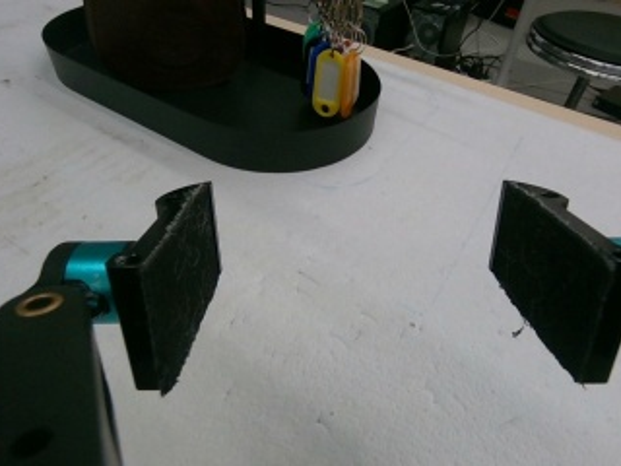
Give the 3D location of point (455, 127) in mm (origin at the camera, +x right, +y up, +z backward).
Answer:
(114, 84, -329)

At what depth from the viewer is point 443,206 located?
0.852 feet

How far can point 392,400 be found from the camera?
171mm

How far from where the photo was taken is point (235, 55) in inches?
13.25

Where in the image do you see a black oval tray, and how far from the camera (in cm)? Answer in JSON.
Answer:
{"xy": [241, 133], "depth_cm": 25.5}

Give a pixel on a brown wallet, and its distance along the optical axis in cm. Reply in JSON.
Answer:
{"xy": [162, 37], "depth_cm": 30.9}

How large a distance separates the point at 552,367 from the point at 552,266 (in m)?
0.12

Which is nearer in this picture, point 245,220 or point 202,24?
point 245,220

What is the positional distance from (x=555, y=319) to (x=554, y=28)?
1.04 meters

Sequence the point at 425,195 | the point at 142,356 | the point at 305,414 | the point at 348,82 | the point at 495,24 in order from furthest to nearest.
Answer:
the point at 495,24 > the point at 348,82 > the point at 425,195 > the point at 305,414 > the point at 142,356

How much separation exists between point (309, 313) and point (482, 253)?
0.10 m

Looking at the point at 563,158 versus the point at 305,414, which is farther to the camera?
the point at 563,158

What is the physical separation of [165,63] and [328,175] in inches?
6.32

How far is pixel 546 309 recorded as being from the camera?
0.09m

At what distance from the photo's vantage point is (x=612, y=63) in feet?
2.64

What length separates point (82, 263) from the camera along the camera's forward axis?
84 mm

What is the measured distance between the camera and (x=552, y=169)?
11.61 inches

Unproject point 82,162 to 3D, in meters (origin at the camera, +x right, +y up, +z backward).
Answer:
(-0.145, 0.045, -0.272)

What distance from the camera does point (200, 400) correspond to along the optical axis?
16.8cm
